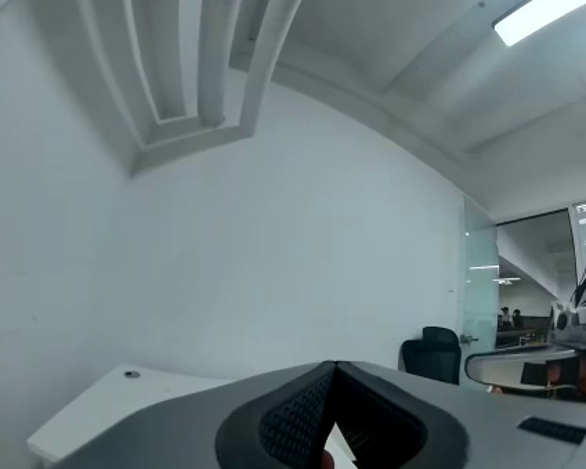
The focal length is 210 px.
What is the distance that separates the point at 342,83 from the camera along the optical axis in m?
1.691

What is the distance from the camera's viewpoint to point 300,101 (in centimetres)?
135.0

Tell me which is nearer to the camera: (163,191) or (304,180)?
(163,191)

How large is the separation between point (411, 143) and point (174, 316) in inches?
92.94

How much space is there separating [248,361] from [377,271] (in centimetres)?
90.8

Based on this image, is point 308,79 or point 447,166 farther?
point 447,166

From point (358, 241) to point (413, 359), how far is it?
0.882 m

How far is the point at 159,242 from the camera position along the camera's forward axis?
36.74 inches

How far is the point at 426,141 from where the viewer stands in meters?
1.911

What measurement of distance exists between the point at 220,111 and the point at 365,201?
100.7cm

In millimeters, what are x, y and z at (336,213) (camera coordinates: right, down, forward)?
(256, -127, 1223)

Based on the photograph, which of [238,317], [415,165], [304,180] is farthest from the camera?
[415,165]

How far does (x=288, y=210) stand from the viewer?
1.142m

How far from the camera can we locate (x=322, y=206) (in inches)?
47.62

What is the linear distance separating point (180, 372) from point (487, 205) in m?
3.137

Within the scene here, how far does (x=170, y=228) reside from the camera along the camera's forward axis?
0.962 m

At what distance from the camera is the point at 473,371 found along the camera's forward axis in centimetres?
12.2

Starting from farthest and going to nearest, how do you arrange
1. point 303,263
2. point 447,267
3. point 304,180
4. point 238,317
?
point 447,267
point 304,180
point 303,263
point 238,317

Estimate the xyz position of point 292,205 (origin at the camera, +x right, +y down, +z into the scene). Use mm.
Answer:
(-6, -160, 1157)

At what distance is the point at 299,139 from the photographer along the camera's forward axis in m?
1.272

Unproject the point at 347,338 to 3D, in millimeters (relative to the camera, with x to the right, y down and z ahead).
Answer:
(298, 591, 1064)

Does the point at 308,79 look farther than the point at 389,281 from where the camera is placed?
Yes

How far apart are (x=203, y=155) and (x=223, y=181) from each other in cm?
18.8
